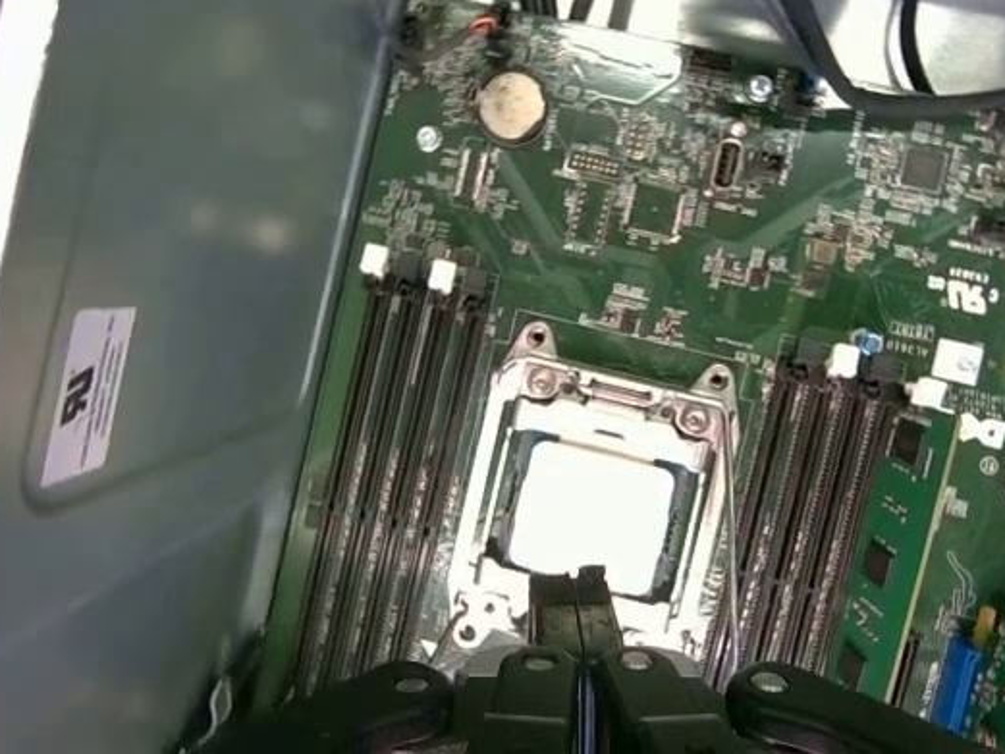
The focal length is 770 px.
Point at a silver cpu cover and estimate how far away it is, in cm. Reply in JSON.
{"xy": [597, 469], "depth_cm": 22.3}
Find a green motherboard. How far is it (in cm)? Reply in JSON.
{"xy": [656, 203], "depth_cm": 23.0}
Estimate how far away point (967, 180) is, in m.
0.223
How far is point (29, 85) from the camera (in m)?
0.088
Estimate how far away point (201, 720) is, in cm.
21.8
